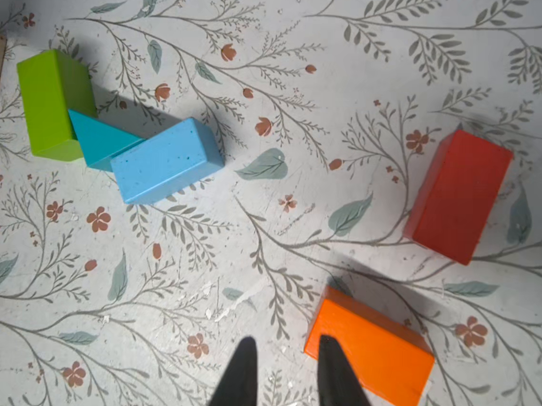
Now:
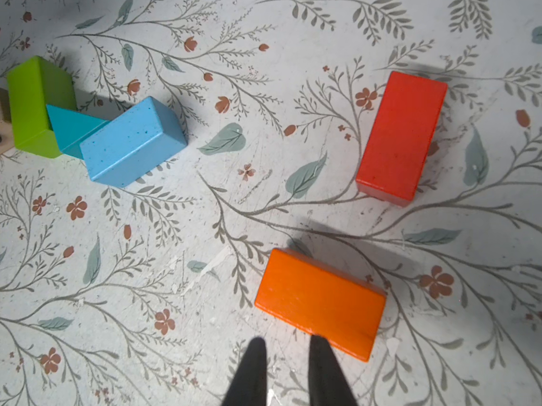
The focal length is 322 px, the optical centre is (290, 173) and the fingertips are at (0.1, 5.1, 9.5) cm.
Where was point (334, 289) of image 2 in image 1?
[386, 345]
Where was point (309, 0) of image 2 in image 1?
[363, 22]
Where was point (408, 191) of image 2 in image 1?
[465, 255]
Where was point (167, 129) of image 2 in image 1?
[209, 156]
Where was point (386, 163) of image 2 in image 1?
[445, 223]
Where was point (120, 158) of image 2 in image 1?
[159, 183]
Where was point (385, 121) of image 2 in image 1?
[445, 180]
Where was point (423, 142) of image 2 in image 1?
[485, 207]
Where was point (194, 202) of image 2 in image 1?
[230, 228]
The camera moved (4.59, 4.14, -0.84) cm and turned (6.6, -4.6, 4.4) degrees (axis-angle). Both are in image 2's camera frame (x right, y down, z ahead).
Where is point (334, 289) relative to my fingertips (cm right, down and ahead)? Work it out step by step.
In image 1: (386, 345)
Lens distortion: small
Without the rotation = (386, 345) rotated by (-6.6, 4.6, -4.4) degrees = (439, 392)
Shift in x = 439 - 334 = 105 px
Pixels from centre = 439 - 290 = 149 px
Depth = (focal length * move right - pixels from centre * move ahead) / shift = (322 * 4.59 - 149 * (-0.84)) / 105 = (1477.98 - (-125.16)) / 105 = 1603.14 / 105 = 15.3 cm
Right of the camera ≈ 2.1 cm
Down from the camera ≈ 5.1 cm
From the fingertips = (right, down, depth) - fingertips = (2.1, 5.1, 15.3) - (0.1, 5.1, 9.5) = (2.0, 0.0, 5.8) cm
If I closed now, would that point be between the fingertips? no
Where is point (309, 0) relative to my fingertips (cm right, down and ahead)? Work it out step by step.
In image 1: (363, 22)
Lens distortion: small
Without the rotation = (363, 22) rotated by (-6.6, 4.6, -4.4) degrees = (376, 57)
Shift in x = 376 - 309 = 67 px
Pixels from centre = 376 - 290 = 86 px
Depth = (focal length * move right - pixels from centre * move ahead) / shift = (322 * 4.59 - 86 * (-0.84)) / 67 = (1477.98 - (-72.24)) / 67 = 1550.22 / 67 = 23.1 cm
Right of the camera ≈ 1.4 cm
Down from the camera ≈ -11.7 cm
From the fingertips = (right, down, depth) - fingertips = (1.4, -11.7, 23.1) - (0.1, 5.1, 9.5) = (1.3, -16.8, 13.6) cm
If I closed now, would that point be between the fingertips? no
